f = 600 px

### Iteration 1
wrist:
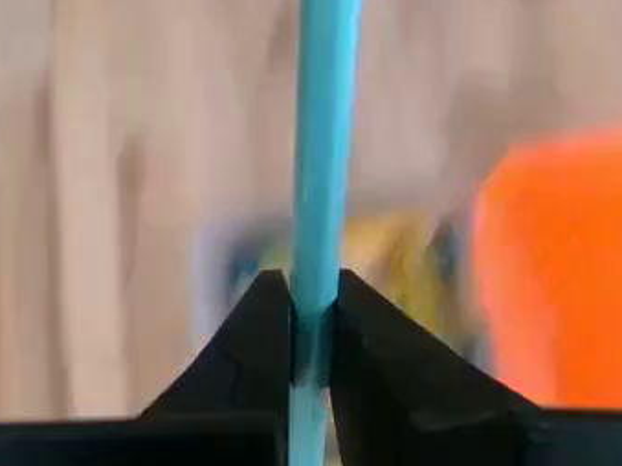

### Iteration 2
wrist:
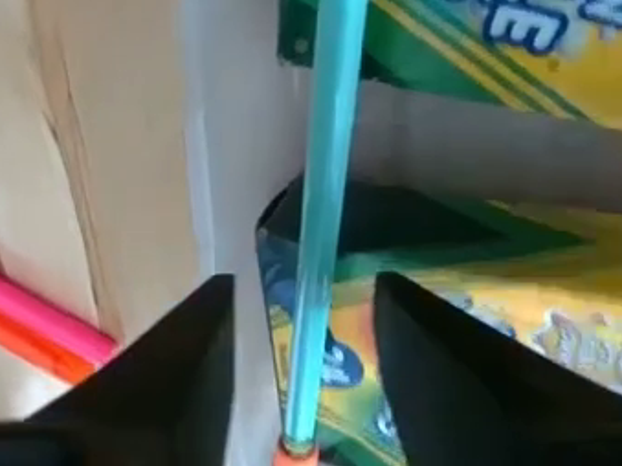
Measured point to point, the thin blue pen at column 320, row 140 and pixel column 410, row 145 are 44 mm apart.
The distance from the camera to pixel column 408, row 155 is 134 mm.
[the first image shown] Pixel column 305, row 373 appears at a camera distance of 94 mm.
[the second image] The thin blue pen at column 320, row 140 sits 94 mm from the camera.
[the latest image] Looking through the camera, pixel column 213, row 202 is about 159 mm away.
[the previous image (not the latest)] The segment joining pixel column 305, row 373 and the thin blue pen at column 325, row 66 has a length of 46 mm.
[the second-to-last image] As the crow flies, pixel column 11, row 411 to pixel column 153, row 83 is 207 mm.
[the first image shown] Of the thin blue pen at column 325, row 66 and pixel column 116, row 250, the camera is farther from pixel column 116, row 250.
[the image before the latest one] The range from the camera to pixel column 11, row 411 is 333 mm.
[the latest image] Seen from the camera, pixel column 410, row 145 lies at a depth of 133 mm.
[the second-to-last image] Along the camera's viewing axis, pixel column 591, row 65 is 281 mm out.
